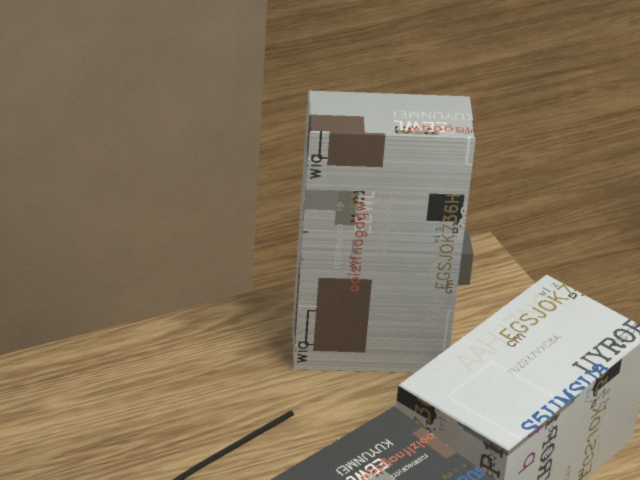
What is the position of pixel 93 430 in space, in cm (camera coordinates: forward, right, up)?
(121.7, -12.3, -10.4)

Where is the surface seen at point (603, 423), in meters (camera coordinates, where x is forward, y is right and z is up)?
(1.192, 0.151, -0.098)

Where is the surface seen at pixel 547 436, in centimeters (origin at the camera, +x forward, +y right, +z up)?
(113.9, 11.6, -10.0)

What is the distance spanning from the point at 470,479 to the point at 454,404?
17.8 centimetres

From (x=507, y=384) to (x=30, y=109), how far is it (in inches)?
23.00

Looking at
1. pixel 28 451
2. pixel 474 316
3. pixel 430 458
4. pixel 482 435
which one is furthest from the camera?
pixel 474 316

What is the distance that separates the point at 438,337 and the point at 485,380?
0.109 metres

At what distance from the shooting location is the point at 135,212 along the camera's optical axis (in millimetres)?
1717

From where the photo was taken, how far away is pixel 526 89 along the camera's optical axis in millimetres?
2824

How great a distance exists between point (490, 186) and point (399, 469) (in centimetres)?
170.9

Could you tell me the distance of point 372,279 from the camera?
48.37 inches

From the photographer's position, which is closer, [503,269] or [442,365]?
[442,365]

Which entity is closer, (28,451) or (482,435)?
(482,435)

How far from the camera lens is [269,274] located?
98.03 inches

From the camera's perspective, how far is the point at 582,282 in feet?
8.243

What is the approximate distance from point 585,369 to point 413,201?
0.130 m

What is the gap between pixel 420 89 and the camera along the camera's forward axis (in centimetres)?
280.9

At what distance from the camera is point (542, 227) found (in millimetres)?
2591

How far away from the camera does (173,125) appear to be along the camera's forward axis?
168.4 cm

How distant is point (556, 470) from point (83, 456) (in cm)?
25.3

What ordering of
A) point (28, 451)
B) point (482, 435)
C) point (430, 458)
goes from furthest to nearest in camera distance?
point (28, 451) > point (482, 435) > point (430, 458)

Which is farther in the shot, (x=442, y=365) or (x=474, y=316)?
(x=474, y=316)

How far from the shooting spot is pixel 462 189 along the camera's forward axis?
1193 millimetres
